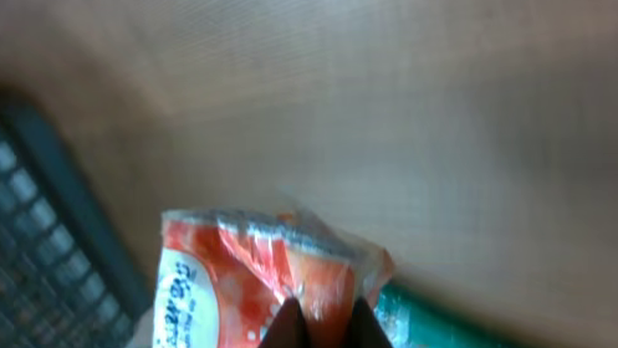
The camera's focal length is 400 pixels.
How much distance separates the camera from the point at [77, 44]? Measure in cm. The z-distance from the camera to the point at [77, 44] is 31.3 centimetres.
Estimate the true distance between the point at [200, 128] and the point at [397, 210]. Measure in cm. A string stretched from the point at [200, 128] to the point at [397, 210] would measure 14.8 centimetres.
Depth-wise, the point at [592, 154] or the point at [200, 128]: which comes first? The nearer to the camera, of the point at [592, 154] and the point at [200, 128], is the point at [592, 154].
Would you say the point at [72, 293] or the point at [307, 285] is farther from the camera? Depth comparison of the point at [72, 293] and the point at [307, 285]: the farther is the point at [72, 293].
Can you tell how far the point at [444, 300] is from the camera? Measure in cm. From the lens, the point at [444, 300] is about 23.9 centimetres away.
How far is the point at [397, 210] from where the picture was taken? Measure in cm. The distance between the lens and the point at [397, 210] is 22.1 centimetres.
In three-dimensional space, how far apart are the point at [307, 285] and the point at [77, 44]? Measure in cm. In the real scene, the point at [307, 285] and the point at [77, 44] are separated by 31.1 centimetres, point to point.
